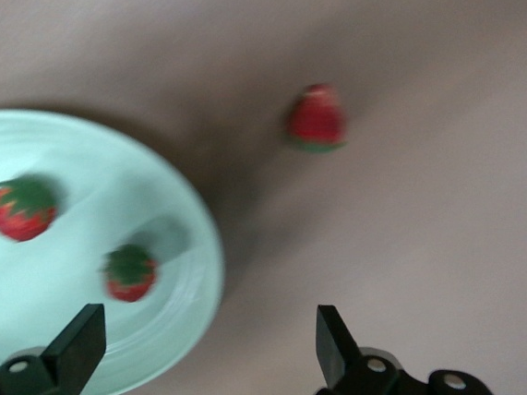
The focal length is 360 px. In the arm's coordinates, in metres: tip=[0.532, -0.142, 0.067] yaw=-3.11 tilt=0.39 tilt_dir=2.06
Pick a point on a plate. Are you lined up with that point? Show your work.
Plate: pixel (178, 230)
Going straight down, the gripper lands at: (201, 250)
Offset right in the image ~ -0.013 m
Offset up in the image ~ 0.007 m
Image right, in the arm's axes = (cos(yaw), sin(yaw)) = (cos(-3.11), sin(-3.11)) = (-1.000, -0.032)
Image up, in the arm's axes = (-sin(yaw), cos(yaw)) = (0.032, -1.000)
Move = offset right * image right + offset up * image up = -0.013 * (-1.000, -0.032) + 0.007 * (0.032, -1.000) = (0.013, -0.007) m
Target = tip + move = (0.532, -0.142) + (0.013, -0.007) = (0.545, -0.149) m
Distance to move = sqrt(0.013**2 + (-0.007)**2) = 0.015 m
Lined up (within 0.02 m)? 0.015 < 0.02, so yes
